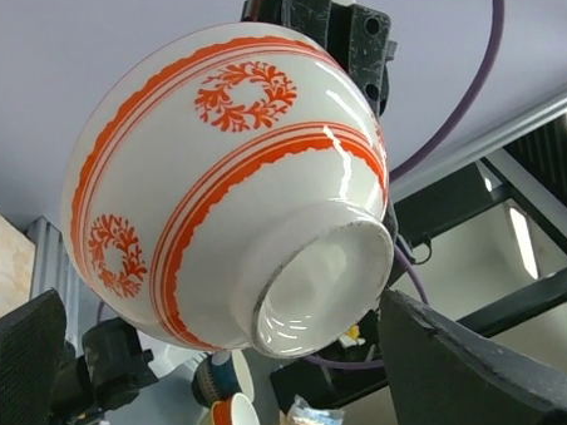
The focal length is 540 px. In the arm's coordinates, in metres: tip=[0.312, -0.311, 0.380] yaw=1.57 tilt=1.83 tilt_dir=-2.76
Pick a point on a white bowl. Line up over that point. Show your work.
White bowl: at (226, 191)
Where the gripper would land: (222, 302)
Error right in the image ≈ -0.024 m
Error up in the image ≈ 0.007 m
Image right, in the arm's axes = (cos(yaw), sin(yaw)) = (cos(1.57), sin(1.57)) = (0.001, 1.000)
Image up, in the arm's axes = (-sin(yaw), cos(yaw)) = (-1.000, 0.001)
Move = error right × image right + error up × image up = -0.024 × (0.001, 1.000) + 0.007 × (-1.000, 0.001) = (-0.007, -0.024) m
Goal = tip + move = (0.312, -0.311) + (-0.007, -0.024) = (0.305, -0.335) m
Length of the move = √((-0.007)² + (-0.024)²) = 0.025 m
Lined up before the move (within 0.02 m)? 0.025 ≥ 0.02, so no
